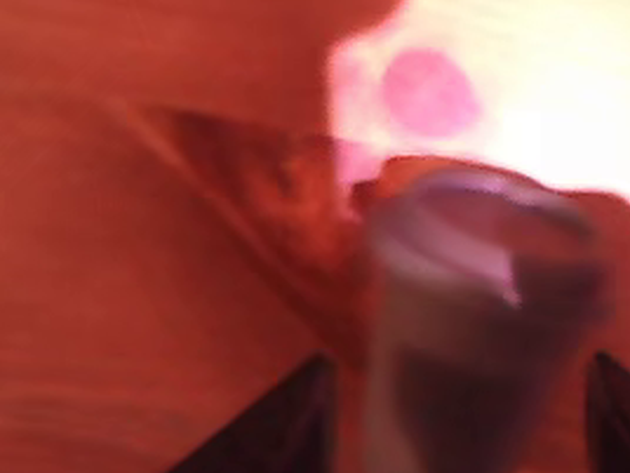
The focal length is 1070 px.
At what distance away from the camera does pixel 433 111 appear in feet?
0.539

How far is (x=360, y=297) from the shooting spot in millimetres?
168

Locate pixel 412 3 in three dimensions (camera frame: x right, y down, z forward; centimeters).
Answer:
(1.5, -3.6, 16.3)

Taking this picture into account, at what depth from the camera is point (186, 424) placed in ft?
0.561

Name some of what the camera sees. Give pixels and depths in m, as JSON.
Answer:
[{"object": "capsule", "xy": [473, 337], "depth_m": 0.138}]

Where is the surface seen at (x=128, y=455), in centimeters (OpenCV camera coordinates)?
(-2.8, 3.3, 17.2)

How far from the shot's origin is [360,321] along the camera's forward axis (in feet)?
0.553

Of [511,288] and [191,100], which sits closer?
[511,288]

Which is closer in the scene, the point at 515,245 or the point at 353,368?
the point at 515,245

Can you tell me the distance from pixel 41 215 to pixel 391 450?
0.064 m

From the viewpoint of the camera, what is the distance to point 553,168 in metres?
0.164

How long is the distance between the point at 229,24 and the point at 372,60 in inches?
0.89

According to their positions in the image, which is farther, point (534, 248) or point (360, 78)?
point (360, 78)

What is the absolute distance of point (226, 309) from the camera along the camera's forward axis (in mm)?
169

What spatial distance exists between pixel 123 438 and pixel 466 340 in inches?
2.40

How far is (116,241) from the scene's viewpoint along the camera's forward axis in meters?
0.169

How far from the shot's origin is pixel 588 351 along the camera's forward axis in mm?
166
